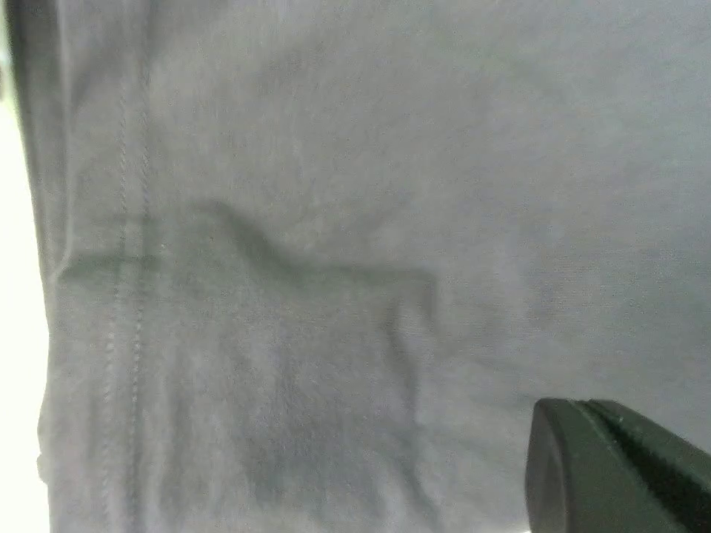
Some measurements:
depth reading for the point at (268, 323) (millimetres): 210
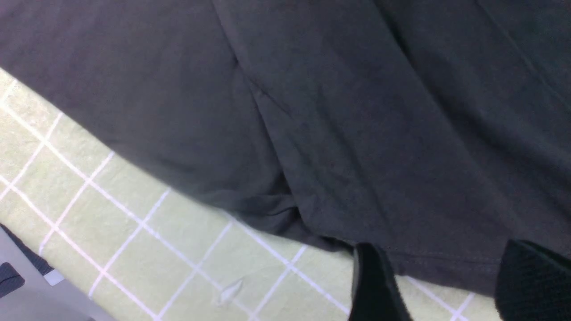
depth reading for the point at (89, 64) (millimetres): 297
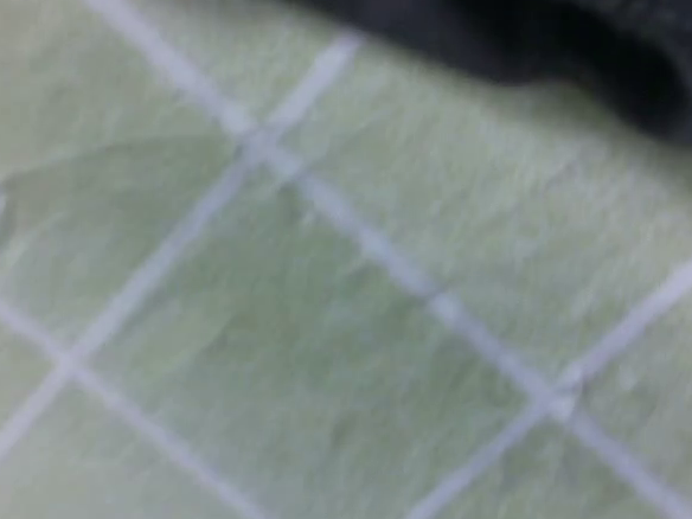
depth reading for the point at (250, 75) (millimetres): 130
